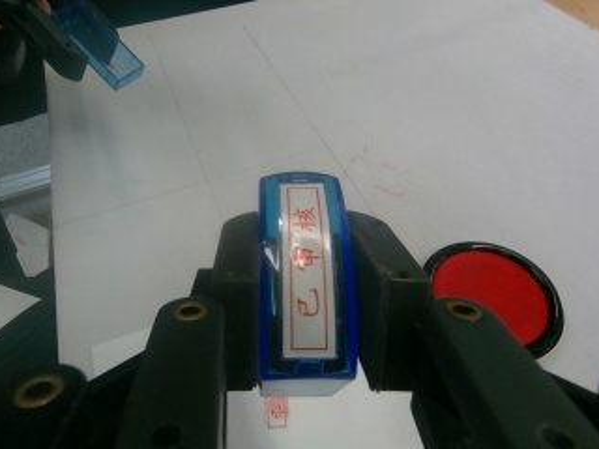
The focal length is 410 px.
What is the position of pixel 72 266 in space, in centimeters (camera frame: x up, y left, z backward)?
(-2.6, 14.0, -23.9)

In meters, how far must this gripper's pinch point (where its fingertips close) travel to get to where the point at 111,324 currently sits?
0.155

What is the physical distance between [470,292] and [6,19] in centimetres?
28.8

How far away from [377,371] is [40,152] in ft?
4.909

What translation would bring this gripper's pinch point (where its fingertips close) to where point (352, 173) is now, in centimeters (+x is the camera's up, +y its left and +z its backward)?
(4.2, -3.7, -17.6)

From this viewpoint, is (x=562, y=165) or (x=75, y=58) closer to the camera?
(x=75, y=58)

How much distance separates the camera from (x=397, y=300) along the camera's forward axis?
2.95 inches

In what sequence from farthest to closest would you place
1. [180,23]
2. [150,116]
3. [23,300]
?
[180,23]
[150,116]
[23,300]

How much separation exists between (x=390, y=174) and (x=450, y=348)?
0.234 meters

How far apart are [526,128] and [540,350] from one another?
0.609 ft

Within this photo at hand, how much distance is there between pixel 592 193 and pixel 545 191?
29 millimetres

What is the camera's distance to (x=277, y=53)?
0.382 metres

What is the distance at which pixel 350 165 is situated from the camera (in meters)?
0.293

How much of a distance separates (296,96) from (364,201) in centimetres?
12.3

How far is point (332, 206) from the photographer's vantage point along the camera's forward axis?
0.298ft

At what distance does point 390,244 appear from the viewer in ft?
0.287

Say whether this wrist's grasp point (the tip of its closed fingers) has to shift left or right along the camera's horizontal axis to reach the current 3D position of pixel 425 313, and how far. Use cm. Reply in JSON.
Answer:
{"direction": "right", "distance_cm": 2.3}

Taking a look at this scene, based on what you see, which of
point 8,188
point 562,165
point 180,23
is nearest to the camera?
point 562,165

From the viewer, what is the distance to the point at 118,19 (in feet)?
1.390

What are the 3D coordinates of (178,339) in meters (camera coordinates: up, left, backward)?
(-0.018, 0.019, -0.061)

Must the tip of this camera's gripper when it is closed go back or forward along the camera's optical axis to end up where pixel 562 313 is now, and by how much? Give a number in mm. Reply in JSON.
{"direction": "forward", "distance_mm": 99}

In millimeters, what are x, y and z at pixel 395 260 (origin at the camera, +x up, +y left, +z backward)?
(-7, -18, -80)

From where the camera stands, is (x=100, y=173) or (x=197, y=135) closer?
(x=100, y=173)

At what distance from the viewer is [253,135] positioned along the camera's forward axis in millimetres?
312

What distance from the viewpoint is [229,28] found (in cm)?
40.9

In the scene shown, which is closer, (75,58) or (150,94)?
(75,58)

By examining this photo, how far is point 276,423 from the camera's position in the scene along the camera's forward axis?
0.189 meters
